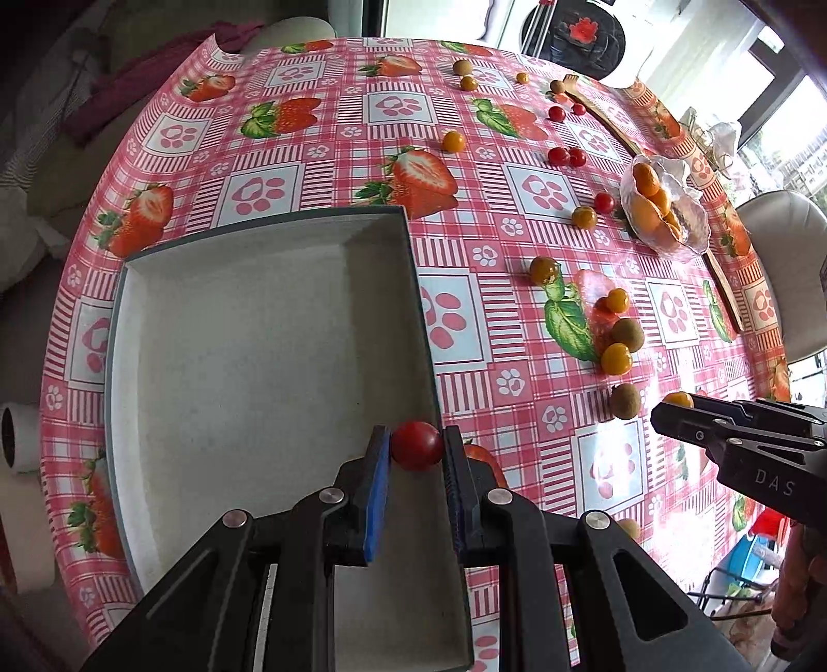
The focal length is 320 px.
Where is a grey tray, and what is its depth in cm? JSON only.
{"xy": [248, 331], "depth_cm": 18.5}
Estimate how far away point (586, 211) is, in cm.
23.2
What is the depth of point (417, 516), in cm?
17.0
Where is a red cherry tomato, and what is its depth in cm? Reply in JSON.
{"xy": [416, 446], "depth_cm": 11.3}
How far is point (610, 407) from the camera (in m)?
0.208
